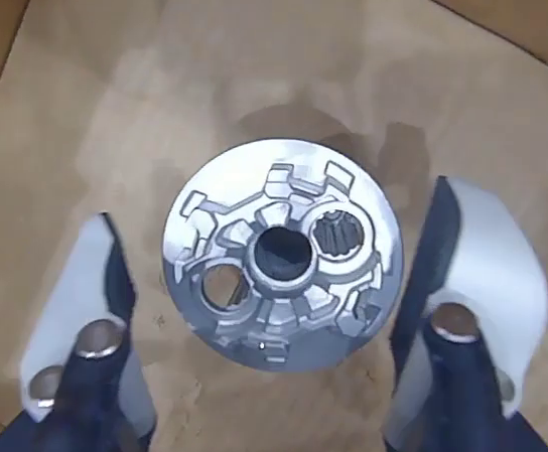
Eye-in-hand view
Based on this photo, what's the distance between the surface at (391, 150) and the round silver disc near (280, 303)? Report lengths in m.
About 0.068 metres.
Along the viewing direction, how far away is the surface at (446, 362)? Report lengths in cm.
About 7.5 centimetres.
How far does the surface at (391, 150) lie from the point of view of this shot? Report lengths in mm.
About 158 millimetres.
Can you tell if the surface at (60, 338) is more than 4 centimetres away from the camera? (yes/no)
Yes.
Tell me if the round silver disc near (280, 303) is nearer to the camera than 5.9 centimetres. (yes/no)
No.
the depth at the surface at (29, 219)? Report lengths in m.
About 0.181 metres.
